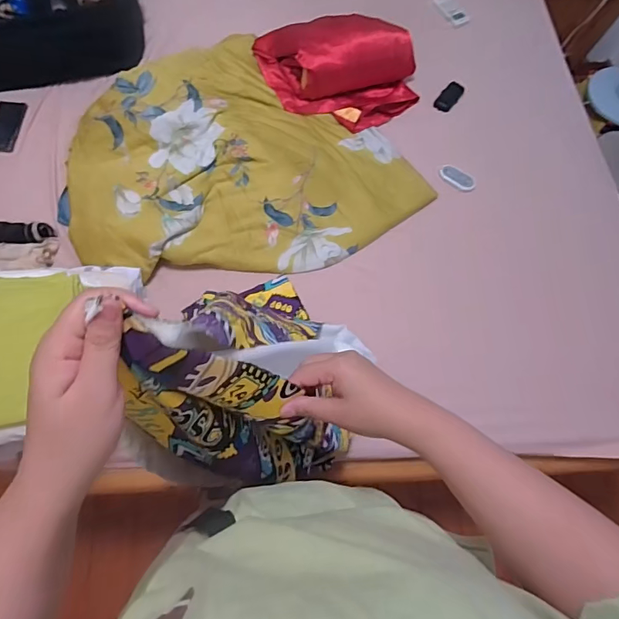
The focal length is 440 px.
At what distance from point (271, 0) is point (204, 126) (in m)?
0.750

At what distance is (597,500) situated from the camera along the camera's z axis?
4.935 ft

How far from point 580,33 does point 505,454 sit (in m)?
2.111

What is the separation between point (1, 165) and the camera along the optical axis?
1025 millimetres

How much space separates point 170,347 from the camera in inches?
11.56

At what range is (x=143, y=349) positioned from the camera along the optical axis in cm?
29.1

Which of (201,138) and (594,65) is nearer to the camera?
(201,138)

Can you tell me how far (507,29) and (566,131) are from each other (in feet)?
1.240

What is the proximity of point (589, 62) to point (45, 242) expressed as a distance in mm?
2308

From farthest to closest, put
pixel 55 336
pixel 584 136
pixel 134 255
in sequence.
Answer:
pixel 584 136, pixel 134 255, pixel 55 336

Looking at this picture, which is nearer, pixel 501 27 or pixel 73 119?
pixel 73 119

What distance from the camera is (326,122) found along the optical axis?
1.142m

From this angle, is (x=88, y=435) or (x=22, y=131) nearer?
(x=88, y=435)

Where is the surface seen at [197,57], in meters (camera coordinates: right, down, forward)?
(-0.290, -0.652, 1.060)

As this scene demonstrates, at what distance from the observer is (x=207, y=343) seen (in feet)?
1.094

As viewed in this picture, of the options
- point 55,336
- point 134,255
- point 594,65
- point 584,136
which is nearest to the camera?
point 55,336

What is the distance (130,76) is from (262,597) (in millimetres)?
1136

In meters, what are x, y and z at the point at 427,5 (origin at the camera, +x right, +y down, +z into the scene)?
(0.394, -1.024, 1.404)

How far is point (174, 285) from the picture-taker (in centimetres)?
97.7

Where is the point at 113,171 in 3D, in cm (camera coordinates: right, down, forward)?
(-46.1, -32.5, 97.9)

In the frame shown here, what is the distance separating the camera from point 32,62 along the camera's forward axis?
4.495 ft

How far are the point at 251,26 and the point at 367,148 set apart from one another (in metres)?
0.691

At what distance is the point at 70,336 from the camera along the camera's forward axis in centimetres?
26.6
